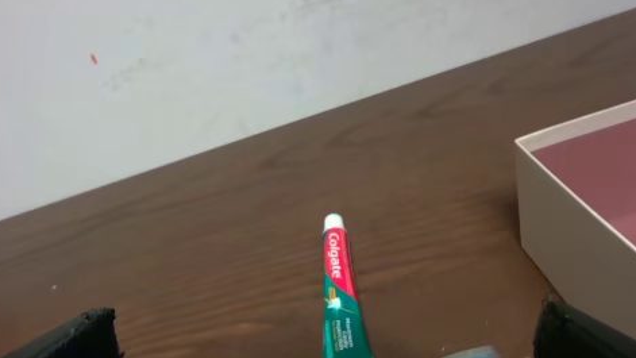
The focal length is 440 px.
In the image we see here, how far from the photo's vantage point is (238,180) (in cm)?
53.1

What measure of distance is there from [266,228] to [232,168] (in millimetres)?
154

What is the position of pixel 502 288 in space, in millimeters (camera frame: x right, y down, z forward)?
(124, 73, 294)

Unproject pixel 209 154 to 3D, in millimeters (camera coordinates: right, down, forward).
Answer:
(-152, -34, 617)

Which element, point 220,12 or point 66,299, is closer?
point 66,299

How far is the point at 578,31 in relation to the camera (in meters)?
0.596

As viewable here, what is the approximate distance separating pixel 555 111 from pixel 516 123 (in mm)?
42

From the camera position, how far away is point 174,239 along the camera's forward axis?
0.463 m

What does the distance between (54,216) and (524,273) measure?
584 millimetres

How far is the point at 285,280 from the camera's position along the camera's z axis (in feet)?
1.190

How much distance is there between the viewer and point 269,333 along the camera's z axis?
0.322 meters

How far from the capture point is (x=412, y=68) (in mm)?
608

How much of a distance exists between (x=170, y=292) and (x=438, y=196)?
0.254m

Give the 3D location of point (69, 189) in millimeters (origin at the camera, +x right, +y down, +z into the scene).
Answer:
(-361, 16, 634)

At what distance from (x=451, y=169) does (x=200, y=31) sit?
0.351 meters

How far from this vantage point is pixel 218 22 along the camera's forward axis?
545 mm

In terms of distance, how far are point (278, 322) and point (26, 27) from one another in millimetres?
475

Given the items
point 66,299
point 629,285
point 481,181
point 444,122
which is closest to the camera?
point 629,285

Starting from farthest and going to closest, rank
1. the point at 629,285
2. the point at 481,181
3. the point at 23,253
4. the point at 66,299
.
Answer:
the point at 23,253, the point at 66,299, the point at 481,181, the point at 629,285

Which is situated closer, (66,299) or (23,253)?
(66,299)

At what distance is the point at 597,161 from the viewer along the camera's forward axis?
0.933ft

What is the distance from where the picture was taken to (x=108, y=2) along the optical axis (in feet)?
1.702

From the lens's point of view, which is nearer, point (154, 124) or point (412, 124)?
point (412, 124)
